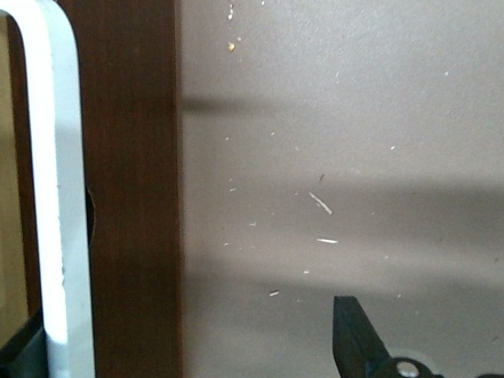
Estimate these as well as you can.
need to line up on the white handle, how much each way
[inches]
Left: 1.5 inches, up: 3.4 inches
